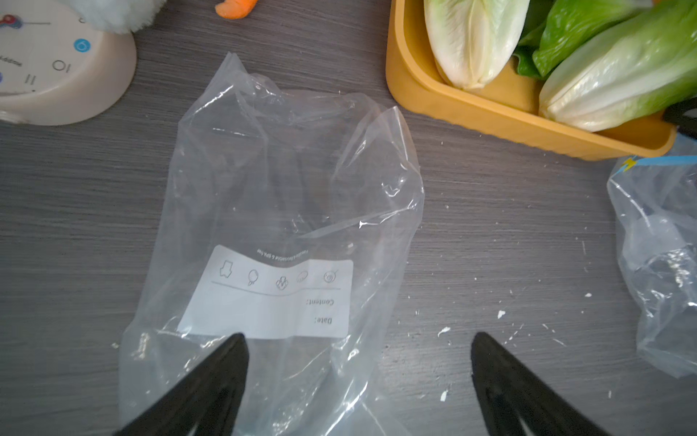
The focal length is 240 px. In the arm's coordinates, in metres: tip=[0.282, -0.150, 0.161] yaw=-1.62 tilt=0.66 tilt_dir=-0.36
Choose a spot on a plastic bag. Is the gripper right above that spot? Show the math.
Plastic bag: pixel (294, 200)
Where the gripper would land: (320, 290)
Gap right in the image: about -0.027 m
Gap up in the image: about 0.080 m
Image right, in the arm's axes = (cos(yaw), sin(yaw)) = (cos(-1.62), sin(-1.62)) = (-0.049, -0.999)
Image up, in the arm's axes = (-sin(yaw), cos(yaw)) = (0.999, -0.049)
Move = gap right * image right + gap up * image up = -0.027 * (-0.049, -0.999) + 0.080 * (0.999, -0.049) = (0.081, 0.023) m
Target = tip + move = (0.282, -0.150) + (0.081, 0.023) = (0.363, -0.127) m
Distance to move = sqrt(0.081^2 + 0.023^2) = 0.084 m
Lined up (within 0.02 m)? 0.084 >= 0.02, so no
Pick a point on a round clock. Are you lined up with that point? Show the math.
Round clock: pixel (66, 65)
Where the gripper would land: (320, 290)
Gap right in the image: about -0.188 m
Gap up in the image: about 0.157 m
Image right, in the arm's axes = (cos(yaw), sin(yaw)) = (cos(-1.62), sin(-1.62)) = (-0.049, -0.999)
Image up, in the arm's axes = (-sin(yaw), cos(yaw)) = (0.999, -0.049)
Move = gap right * image right + gap up * image up = -0.188 * (-0.049, -0.999) + 0.157 * (0.999, -0.049) = (0.166, 0.180) m
Target = tip + move = (0.282, -0.150) + (0.166, 0.180) = (0.448, 0.030) m
Distance to move = sqrt(0.166^2 + 0.180^2) = 0.245 m
Lined up (within 0.02 m)? 0.245 >= 0.02, so no
